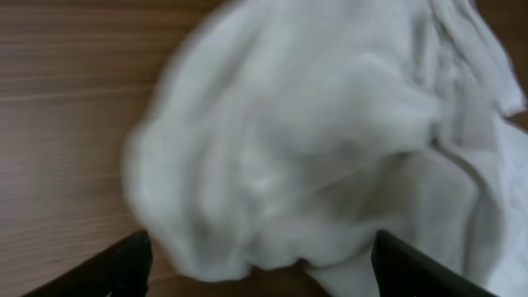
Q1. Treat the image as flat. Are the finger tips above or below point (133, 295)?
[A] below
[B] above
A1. [B] above

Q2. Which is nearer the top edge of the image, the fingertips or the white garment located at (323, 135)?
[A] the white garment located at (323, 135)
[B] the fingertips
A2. [A] the white garment located at (323, 135)

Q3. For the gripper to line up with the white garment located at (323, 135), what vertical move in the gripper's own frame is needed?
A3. 0.002 m up

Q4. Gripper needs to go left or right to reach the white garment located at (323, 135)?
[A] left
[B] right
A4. [B] right

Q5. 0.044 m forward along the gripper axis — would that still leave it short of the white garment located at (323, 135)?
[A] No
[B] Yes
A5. [B] Yes

